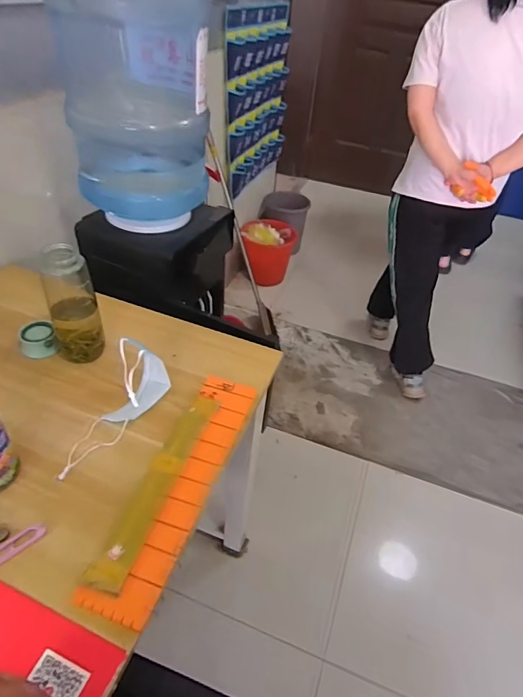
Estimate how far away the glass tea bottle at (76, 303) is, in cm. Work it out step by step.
Opposite edges: (57, 243), (86, 362)
Physical size ≈ 19.4 cm
Size in pixels = √((86 - 57)² + (362 - 243)²) = 122 px
Focal length ≈ 430 px
Depth = focal length × physical size / size in pixels = 430 × 19.4 / 122 = 68.4 cm
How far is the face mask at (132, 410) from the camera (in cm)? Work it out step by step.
Opposite edges: (127, 337), (61, 480)
Physical size ≈ 22.8 cm
Size in pixels = √((127 - 61)² + (480 - 337)²) = 157 px
Depth = focal length × physical size / size in pixels = 430 × 22.8 / 157 = 62.4 cm
